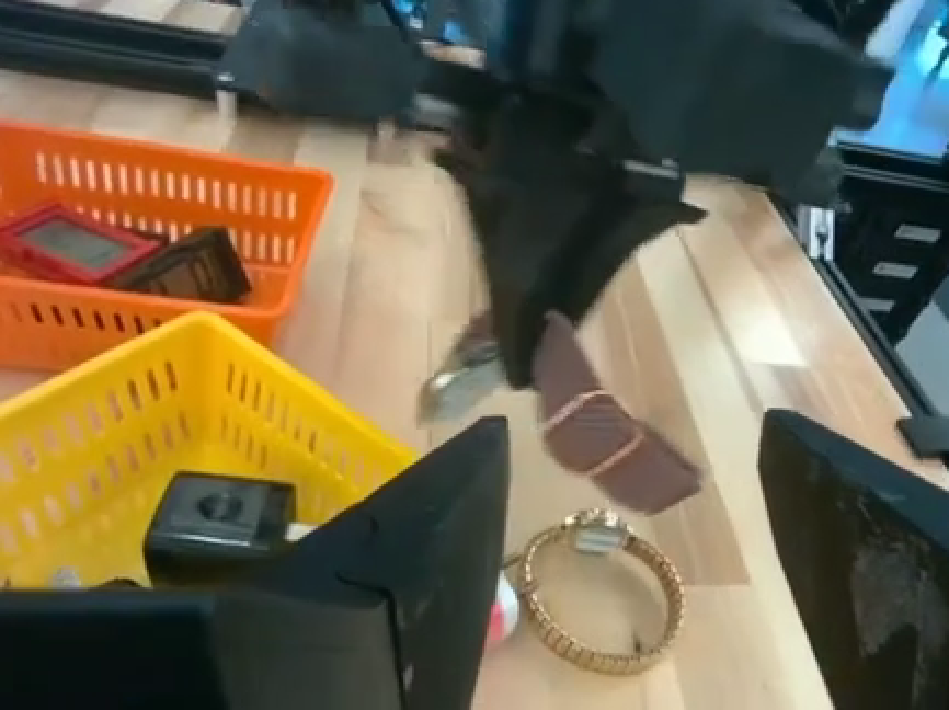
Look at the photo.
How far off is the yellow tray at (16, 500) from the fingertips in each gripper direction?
Left 18.9 centimeters / down 7.4 centimeters / forward 9.3 centimeters
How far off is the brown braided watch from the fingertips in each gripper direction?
Left 0.2 centimeters / down 12.0 centimeters / forward 13.8 centimeters
